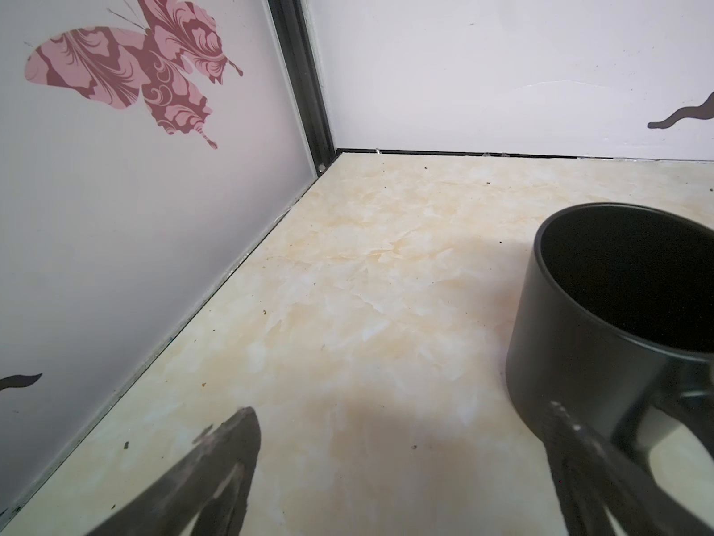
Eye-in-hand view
<question>What 3D move, in the hand's own frame, puts the fingertips on the matte black end mug near (622, 363) in metres? Digits only. Positive means right and up and forward.</question>
<answer>(+0.077, +0.011, +0.014)</answer>
